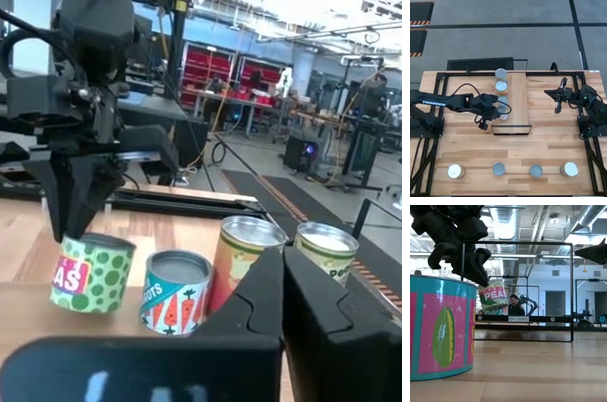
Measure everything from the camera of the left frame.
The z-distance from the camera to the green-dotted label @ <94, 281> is 31 cm.
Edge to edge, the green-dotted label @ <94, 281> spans 6 cm.
